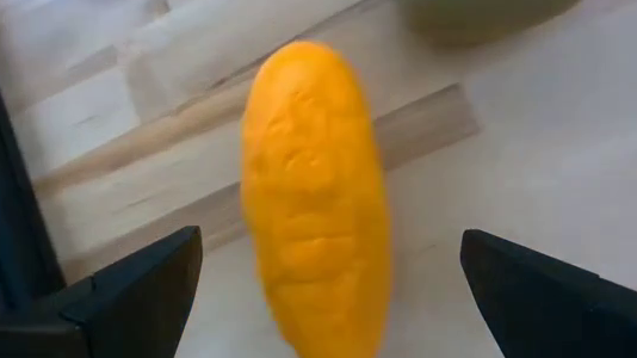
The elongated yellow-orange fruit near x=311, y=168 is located 0.02 metres from the end effector's fingertips.
